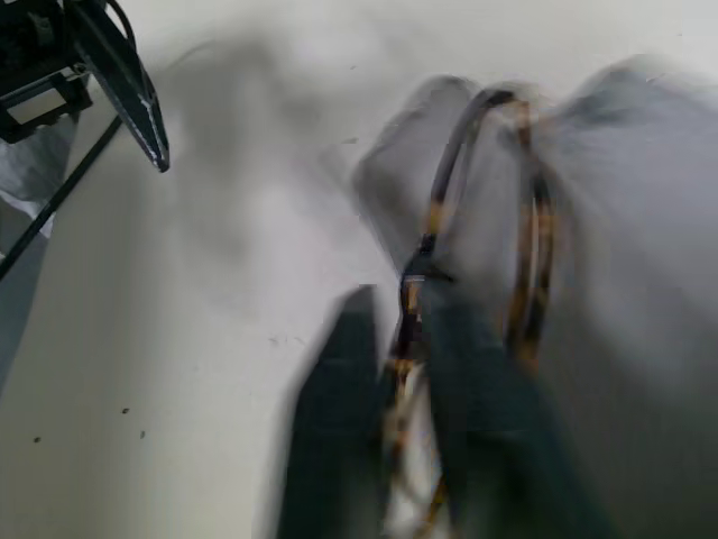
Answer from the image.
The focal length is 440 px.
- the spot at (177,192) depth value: 22.9 centimeters
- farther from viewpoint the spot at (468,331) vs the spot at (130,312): the spot at (130,312)
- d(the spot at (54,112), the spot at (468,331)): 19.2 centimeters
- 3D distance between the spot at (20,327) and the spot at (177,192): 9.8 centimeters
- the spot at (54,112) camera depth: 17.8 centimeters
